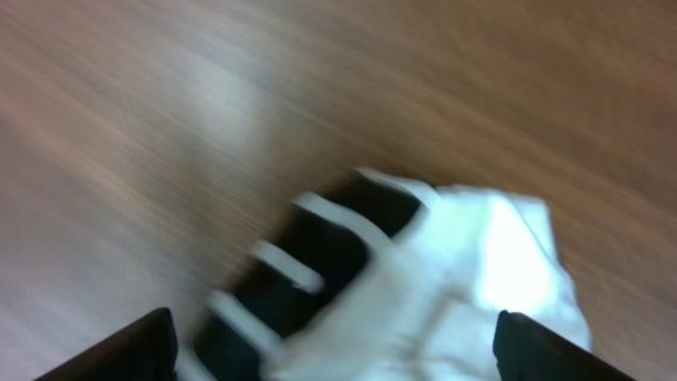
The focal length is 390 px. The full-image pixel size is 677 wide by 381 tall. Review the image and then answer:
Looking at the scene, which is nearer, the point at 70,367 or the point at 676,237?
the point at 70,367

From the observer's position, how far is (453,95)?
0.219 meters

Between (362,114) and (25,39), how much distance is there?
0.811 feet

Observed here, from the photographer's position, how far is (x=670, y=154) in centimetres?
19.6

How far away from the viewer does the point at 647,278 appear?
0.617ft

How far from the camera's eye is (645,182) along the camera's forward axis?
0.196m

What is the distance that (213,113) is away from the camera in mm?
239

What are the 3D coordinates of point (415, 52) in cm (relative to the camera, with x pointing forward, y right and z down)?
(22.7, 4.6, -8.1)

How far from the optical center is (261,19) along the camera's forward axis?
0.808ft

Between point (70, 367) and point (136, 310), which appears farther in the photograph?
point (136, 310)

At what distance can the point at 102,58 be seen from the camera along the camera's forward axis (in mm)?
259

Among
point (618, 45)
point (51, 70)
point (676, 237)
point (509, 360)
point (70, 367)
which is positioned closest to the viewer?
point (70, 367)

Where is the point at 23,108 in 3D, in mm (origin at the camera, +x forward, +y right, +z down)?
(261, -213, -55)

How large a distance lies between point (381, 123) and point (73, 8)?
0.235 metres

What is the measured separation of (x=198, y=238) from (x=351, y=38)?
0.495 ft

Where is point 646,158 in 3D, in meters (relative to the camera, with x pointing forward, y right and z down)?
(0.198, 0.161, -0.016)

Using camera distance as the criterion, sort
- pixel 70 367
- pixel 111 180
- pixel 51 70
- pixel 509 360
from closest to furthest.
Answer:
pixel 70 367 < pixel 509 360 < pixel 111 180 < pixel 51 70

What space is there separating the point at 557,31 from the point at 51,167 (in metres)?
0.322

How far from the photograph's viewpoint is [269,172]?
0.227 meters

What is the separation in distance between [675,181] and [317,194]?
0.187m

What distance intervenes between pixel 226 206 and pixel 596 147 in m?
0.207

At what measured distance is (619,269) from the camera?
191 mm

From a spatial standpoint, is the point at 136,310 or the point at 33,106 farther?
the point at 33,106
